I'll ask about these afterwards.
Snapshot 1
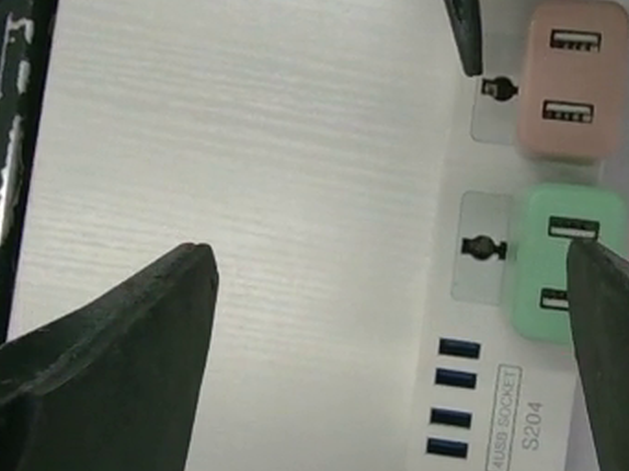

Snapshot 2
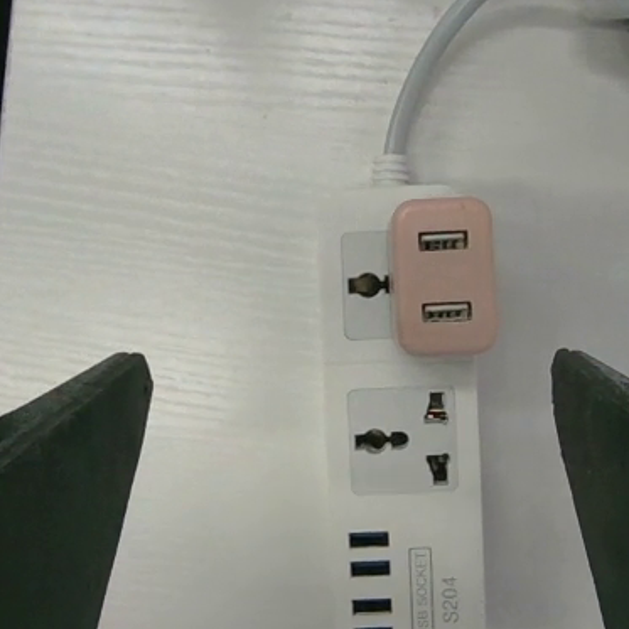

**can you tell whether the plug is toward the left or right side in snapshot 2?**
Right

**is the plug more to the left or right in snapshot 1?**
Right

